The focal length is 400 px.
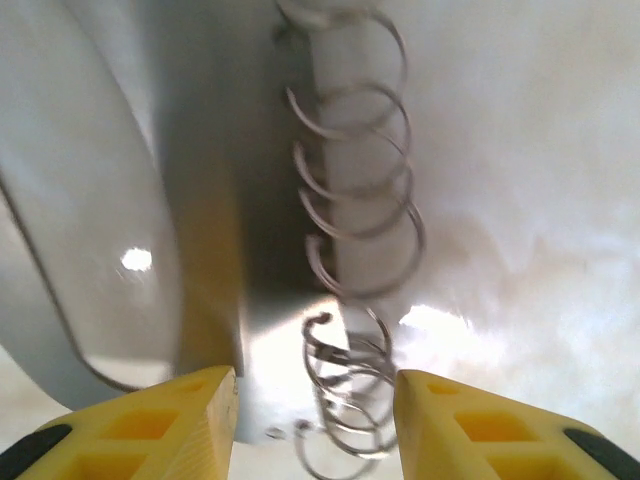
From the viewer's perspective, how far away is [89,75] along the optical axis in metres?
0.073

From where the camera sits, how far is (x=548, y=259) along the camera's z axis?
0.100 meters

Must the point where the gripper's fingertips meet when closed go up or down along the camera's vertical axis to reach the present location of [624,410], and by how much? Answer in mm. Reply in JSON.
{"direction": "down", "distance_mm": 20}

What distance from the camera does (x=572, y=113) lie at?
0.279ft

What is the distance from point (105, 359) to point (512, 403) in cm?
9.4

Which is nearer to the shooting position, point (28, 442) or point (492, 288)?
point (28, 442)

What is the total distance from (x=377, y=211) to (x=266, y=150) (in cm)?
2.8

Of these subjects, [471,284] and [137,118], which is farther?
[471,284]

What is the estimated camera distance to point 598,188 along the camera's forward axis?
0.305 feet

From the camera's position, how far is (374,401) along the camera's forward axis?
11.4 centimetres

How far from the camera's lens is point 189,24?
0.234ft

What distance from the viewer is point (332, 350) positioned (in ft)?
0.345

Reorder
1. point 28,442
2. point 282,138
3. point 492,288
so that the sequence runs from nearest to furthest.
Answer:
1. point 28,442
2. point 282,138
3. point 492,288

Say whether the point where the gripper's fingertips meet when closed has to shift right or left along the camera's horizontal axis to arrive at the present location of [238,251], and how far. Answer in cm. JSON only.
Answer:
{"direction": "left", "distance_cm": 1.8}

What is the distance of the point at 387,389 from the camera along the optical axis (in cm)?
11.3

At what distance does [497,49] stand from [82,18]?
0.258ft

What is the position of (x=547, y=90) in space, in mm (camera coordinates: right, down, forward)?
(50, -32, 82)

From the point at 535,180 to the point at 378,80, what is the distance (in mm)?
44

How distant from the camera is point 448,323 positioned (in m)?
0.105

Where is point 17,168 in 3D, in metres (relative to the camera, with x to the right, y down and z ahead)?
(-0.060, -0.015, 0.078)

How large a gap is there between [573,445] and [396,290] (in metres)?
0.048

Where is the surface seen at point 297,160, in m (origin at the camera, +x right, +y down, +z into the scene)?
(-0.003, -0.018, 0.083)

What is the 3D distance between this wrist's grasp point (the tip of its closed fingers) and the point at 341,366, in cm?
1.5

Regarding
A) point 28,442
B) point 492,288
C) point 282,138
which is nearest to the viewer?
point 28,442

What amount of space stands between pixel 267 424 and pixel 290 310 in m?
0.037

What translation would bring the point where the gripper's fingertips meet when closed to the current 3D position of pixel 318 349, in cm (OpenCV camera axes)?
(0.1, -0.6, 1.1)
